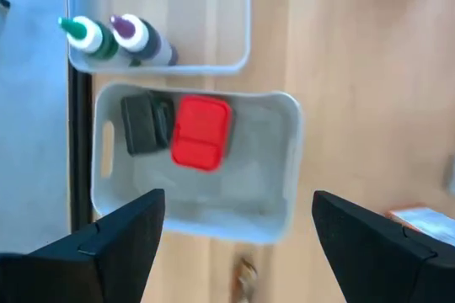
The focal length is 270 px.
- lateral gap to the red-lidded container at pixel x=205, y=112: 17 millimeters left
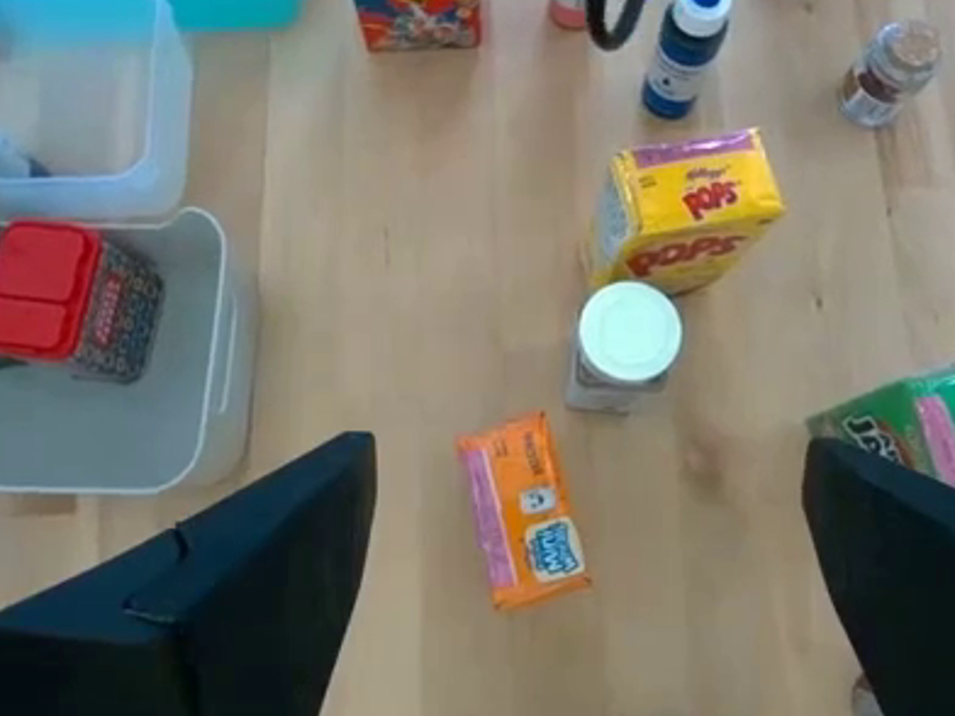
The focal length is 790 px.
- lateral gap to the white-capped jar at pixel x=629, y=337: 39 millimeters right
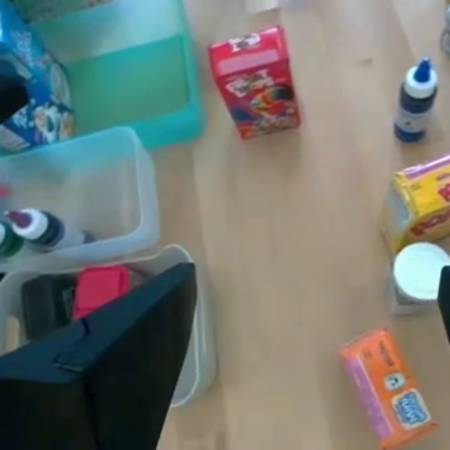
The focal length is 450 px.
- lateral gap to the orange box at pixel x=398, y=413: 71 millimeters right
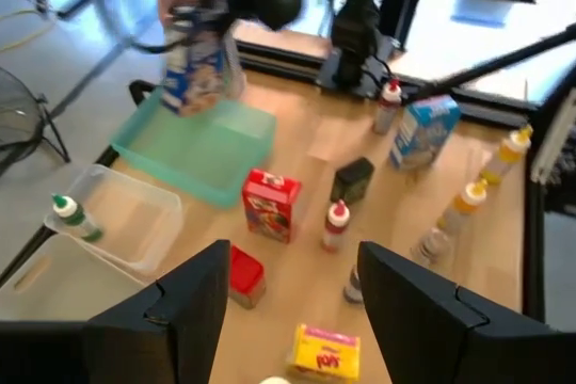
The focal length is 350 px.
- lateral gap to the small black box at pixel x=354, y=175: 129 millimeters right
